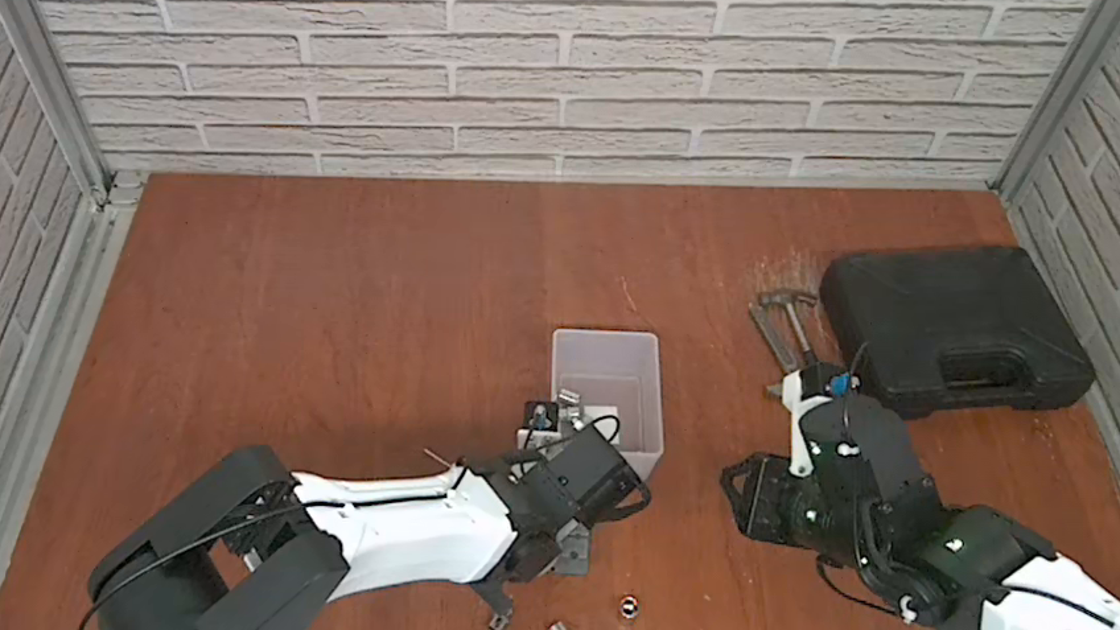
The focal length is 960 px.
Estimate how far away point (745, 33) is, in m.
1.096
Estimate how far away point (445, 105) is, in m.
1.178
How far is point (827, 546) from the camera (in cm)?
69.1
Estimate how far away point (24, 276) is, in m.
1.105
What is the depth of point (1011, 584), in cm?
56.1
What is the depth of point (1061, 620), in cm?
53.3
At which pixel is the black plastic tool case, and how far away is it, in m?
(913, 330), 1.014 m
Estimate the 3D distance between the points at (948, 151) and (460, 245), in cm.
64.0
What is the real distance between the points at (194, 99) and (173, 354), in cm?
32.4
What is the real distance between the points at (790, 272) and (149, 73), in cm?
80.1
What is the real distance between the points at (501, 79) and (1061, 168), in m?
0.694
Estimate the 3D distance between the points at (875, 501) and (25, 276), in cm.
94.3
